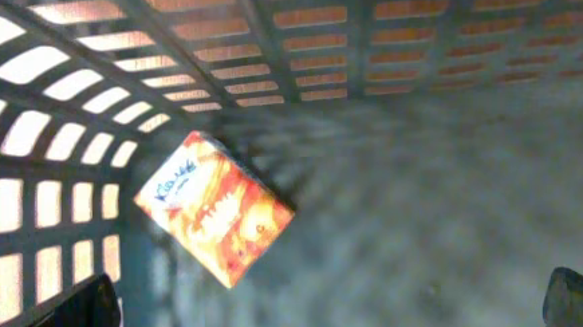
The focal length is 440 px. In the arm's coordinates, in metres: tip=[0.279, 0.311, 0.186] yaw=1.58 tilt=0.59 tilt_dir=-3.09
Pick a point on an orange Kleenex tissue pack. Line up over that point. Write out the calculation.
Orange Kleenex tissue pack: pixel (204, 199)
Where the gripper would land: (339, 234)
Error right in the picture ~ -0.074 m
Error up in the picture ~ 0.021 m
Picture right, in the arm's axes = (cos(yaw), sin(yaw)) = (cos(1.58), sin(1.58)) = (-0.009, 1.000)
Picture up, in the arm's axes = (-sin(yaw), cos(yaw)) = (-1.000, -0.009)
Move = error right * picture right + error up * picture up = -0.074 * (-0.009, 1.000) + 0.021 * (-1.000, -0.009) = (-0.020, -0.074) m
Goal = tip + move = (0.279, 0.311) + (-0.020, -0.074) = (0.259, 0.237) m
Distance to move = sqrt((-0.020)**2 + (-0.074)**2) = 0.077 m
Already lined up (within 0.02 m)? 0.077 >= 0.02, so no
